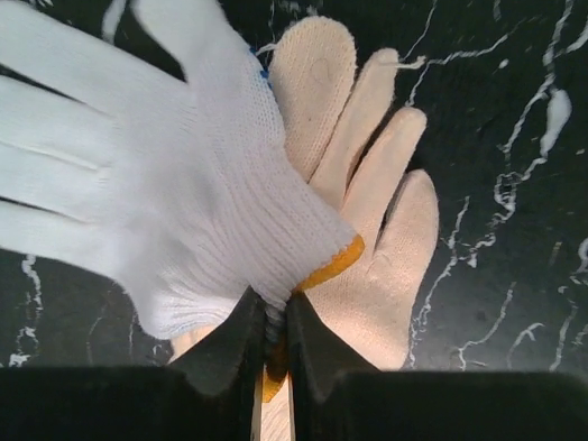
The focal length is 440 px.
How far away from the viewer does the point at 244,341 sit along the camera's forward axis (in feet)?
0.30

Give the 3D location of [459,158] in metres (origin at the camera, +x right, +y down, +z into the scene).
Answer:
(0.074, -0.028, 0.201)

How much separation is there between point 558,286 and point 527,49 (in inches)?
4.29

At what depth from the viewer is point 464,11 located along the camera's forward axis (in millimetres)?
189

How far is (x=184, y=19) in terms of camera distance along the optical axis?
167mm

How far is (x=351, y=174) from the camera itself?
15.7 centimetres

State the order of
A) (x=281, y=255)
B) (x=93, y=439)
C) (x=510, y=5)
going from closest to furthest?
1. (x=93, y=439)
2. (x=281, y=255)
3. (x=510, y=5)

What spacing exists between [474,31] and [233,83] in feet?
0.35

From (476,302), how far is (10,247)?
22.0cm

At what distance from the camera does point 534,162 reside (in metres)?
0.20

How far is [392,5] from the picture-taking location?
19.0 centimetres

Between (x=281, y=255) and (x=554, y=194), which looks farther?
(x=554, y=194)

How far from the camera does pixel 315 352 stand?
8.7cm

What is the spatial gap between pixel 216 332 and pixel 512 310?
171 mm

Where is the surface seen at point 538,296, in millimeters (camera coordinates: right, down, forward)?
(117, 37, 213)

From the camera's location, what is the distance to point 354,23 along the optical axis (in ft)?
0.63

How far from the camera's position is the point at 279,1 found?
0.19 metres

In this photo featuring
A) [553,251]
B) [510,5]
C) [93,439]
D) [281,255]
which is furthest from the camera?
[553,251]

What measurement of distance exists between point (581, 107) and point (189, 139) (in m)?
0.17

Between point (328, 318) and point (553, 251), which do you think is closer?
point (328, 318)

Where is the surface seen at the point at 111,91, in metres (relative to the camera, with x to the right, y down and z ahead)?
(-0.071, -0.050, 0.171)

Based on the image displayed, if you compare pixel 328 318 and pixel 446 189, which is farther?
pixel 446 189

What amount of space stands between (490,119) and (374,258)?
8.8 cm
